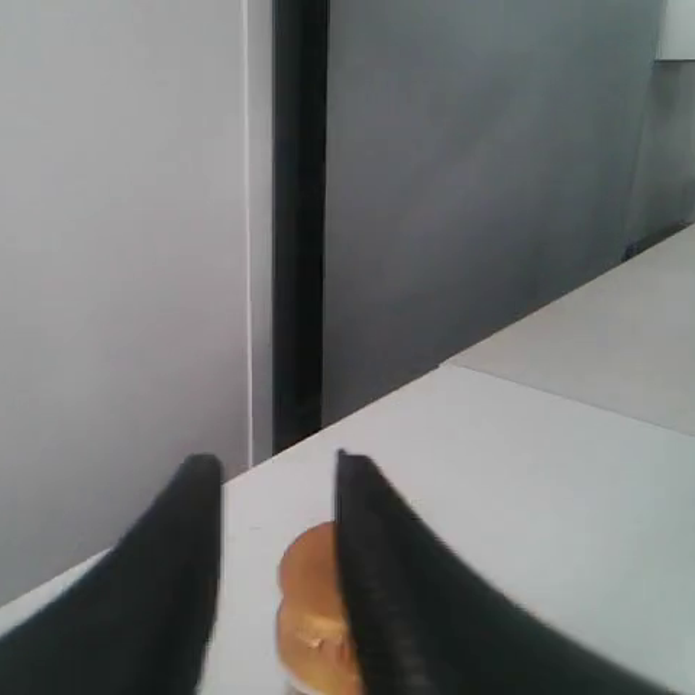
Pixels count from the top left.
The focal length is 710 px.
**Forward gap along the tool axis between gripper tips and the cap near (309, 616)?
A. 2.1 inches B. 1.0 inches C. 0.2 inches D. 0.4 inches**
A.

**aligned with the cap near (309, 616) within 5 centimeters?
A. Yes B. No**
B.

